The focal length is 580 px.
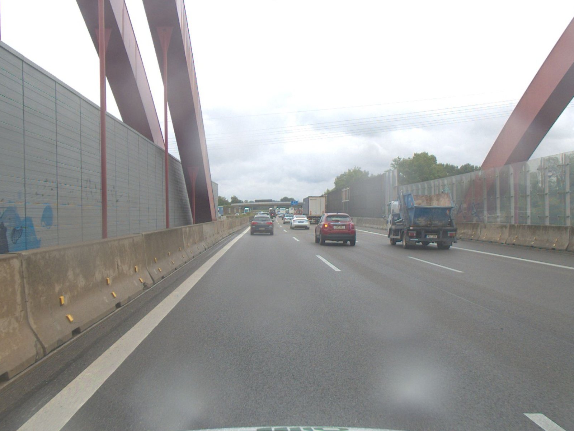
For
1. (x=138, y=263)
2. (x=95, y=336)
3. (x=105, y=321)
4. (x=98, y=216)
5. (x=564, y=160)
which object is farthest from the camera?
(x=564, y=160)

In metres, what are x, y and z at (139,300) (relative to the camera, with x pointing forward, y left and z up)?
(9.92, 2.55, -1.40)

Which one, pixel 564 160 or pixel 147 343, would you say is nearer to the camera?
pixel 147 343

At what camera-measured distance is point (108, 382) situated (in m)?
5.17

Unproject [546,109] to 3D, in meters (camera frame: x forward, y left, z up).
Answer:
(30.64, -13.58, 5.29)

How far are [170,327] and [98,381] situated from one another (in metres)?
2.60

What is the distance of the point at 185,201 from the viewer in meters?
38.4

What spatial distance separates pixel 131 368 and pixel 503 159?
33243mm

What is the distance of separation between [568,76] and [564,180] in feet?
16.6

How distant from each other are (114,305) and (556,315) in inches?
267

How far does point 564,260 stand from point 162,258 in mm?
13842

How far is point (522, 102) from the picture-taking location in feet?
107

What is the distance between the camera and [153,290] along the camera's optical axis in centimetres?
1127

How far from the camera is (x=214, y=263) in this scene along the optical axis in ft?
58.2

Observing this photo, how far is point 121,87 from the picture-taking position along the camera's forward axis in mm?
27421

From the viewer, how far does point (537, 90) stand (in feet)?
102

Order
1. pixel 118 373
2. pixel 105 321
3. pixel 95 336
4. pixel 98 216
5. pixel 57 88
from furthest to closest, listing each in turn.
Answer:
pixel 98 216
pixel 57 88
pixel 105 321
pixel 95 336
pixel 118 373

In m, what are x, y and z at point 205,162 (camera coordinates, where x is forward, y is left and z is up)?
(33.77, 4.81, 2.96)

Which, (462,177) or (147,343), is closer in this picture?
(147,343)

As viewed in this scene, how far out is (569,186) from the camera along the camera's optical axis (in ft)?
88.4

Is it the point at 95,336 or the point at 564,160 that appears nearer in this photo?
the point at 95,336

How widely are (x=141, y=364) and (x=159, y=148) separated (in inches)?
936

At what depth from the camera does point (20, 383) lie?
16.7ft
